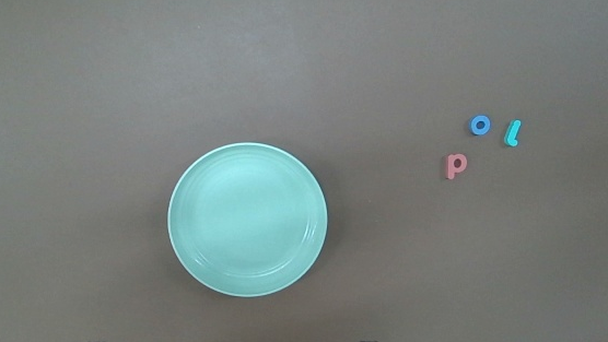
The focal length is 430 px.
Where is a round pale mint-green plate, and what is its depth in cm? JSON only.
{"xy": [247, 211], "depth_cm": 54.7}
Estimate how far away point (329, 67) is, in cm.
52.1
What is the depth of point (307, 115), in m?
0.53
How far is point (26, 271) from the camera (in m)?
0.56
